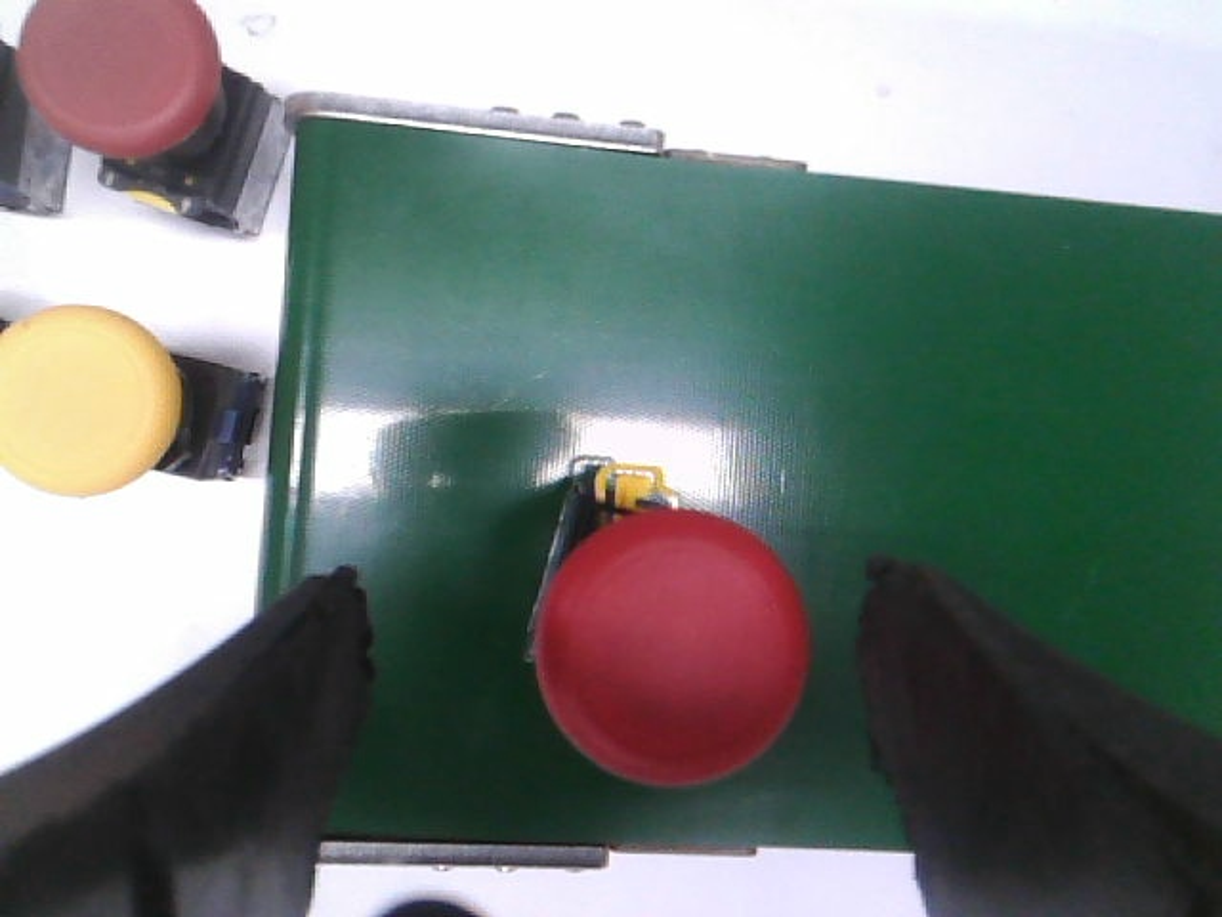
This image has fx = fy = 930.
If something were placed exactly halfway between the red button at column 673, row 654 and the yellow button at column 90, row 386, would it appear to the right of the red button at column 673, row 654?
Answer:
no
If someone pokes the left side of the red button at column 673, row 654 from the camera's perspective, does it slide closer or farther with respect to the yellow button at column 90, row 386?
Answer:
farther
